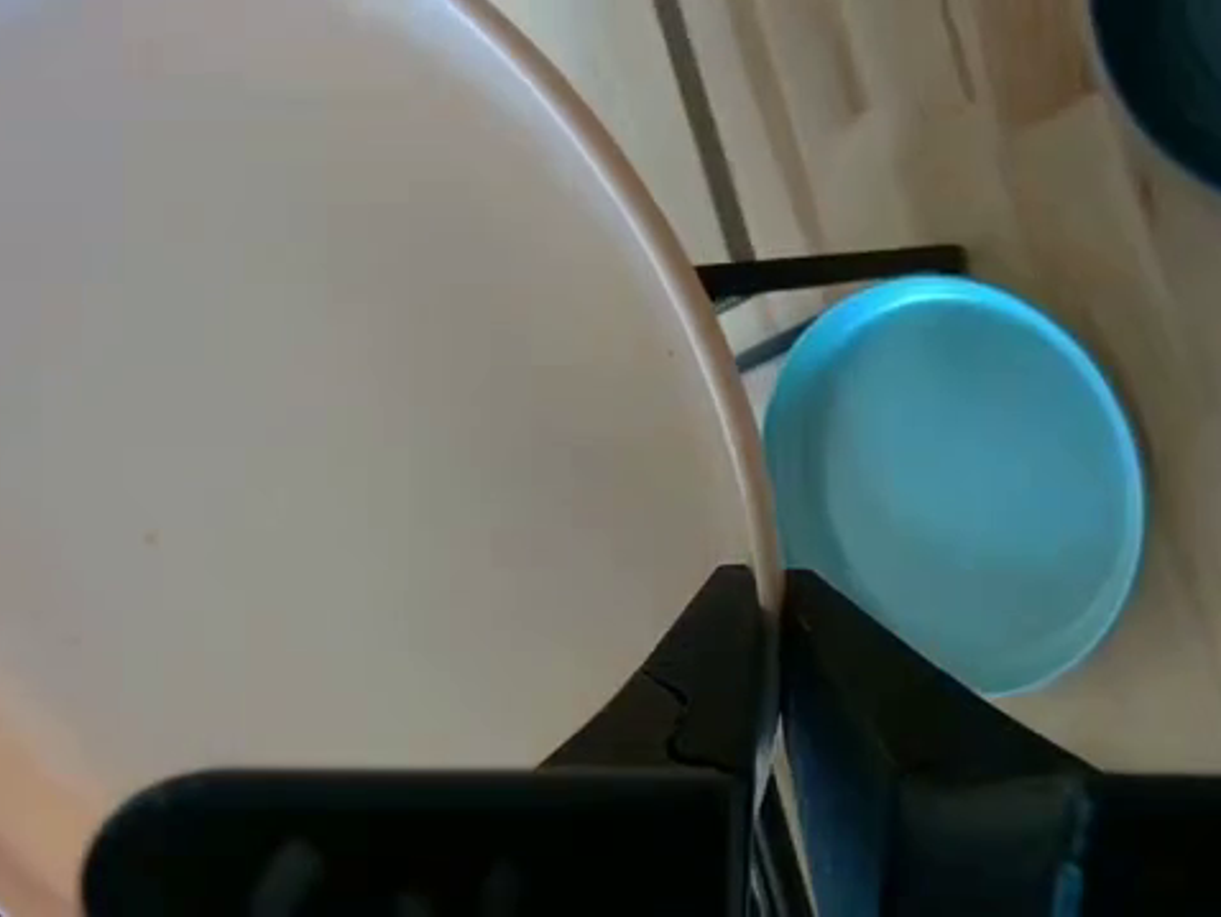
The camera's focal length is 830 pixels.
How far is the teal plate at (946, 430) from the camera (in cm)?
36.7
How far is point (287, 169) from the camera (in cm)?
11.8
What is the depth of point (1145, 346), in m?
0.310
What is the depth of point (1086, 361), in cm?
31.0
